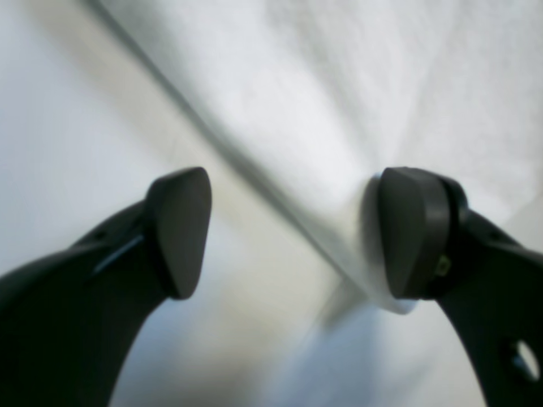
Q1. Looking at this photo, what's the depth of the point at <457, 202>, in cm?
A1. Somewhere near 7.0 centimetres.

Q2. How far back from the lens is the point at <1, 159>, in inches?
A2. Roughly 4.5 inches.

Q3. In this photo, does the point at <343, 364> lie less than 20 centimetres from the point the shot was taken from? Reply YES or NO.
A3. YES

